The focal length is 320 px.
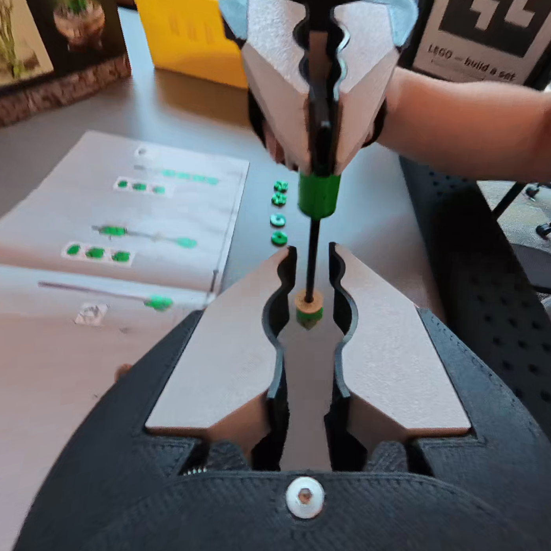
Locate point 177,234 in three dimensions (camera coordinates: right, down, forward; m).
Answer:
(-0.084, -0.037, 0.300)

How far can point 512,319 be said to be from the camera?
0.834 feet

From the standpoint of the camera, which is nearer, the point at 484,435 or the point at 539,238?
the point at 484,435

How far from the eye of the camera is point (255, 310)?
9.6cm

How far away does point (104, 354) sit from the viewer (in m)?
0.22

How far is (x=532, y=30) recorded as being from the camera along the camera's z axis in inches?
17.82

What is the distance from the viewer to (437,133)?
27.9cm

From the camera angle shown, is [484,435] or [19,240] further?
[19,240]

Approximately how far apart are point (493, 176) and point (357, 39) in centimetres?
27.6

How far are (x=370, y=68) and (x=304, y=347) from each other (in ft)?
0.61

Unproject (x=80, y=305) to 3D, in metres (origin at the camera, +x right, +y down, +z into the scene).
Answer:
(-0.126, 0.020, 0.232)

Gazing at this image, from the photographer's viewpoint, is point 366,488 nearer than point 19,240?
Yes

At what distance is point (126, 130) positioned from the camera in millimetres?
392

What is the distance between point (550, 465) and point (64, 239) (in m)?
0.32

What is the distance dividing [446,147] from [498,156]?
0.06 meters

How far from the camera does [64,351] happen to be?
0.22 metres

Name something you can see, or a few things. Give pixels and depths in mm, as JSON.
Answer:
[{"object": "yellow bin", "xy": [190, 32], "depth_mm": 451}, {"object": "green cylinder", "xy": [317, 194], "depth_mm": 115}, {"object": "black perforated mat", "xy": [510, 307], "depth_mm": 263}, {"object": "open instruction booklet", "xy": [100, 217], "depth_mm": 301}, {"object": "thin black rod", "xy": [311, 258], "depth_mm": 146}]

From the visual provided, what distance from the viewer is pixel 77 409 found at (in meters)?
0.20
